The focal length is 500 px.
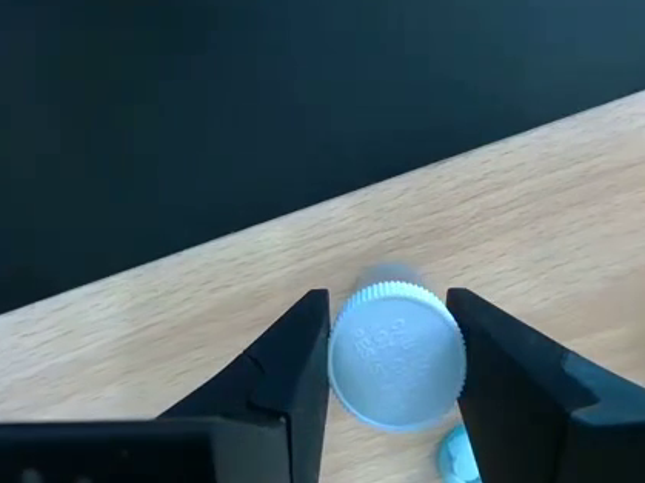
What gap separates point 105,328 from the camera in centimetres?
16.5

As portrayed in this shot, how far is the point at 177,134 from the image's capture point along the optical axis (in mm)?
201

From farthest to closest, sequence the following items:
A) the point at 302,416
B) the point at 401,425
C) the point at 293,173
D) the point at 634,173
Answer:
the point at 293,173
the point at 634,173
the point at 401,425
the point at 302,416

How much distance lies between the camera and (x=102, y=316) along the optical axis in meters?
0.17

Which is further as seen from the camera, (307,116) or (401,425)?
(307,116)

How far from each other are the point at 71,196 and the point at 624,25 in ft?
0.77

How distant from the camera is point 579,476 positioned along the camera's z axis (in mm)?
61

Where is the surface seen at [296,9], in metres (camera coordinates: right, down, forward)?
(-0.010, -0.094, 0.202)

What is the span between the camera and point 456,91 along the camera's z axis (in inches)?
7.90

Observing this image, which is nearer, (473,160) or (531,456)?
(531,456)

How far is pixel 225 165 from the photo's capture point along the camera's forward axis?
0.659 ft

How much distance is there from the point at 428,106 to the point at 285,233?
0.285 feet

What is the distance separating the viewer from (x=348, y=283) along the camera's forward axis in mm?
158

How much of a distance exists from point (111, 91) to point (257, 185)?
0.07 m

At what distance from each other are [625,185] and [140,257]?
0.578ft

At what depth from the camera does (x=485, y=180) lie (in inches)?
6.22

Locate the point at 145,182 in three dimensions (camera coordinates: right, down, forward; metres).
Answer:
(-0.069, -0.023, 0.201)

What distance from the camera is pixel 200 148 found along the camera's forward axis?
201mm

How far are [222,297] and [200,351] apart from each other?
0.02 metres

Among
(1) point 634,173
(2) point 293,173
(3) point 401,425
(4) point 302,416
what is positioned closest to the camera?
(4) point 302,416

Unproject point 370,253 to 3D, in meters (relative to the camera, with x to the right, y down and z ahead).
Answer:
(0.015, 0.004, 0.157)

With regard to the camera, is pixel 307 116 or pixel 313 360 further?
pixel 307 116

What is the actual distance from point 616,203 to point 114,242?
18.2 centimetres
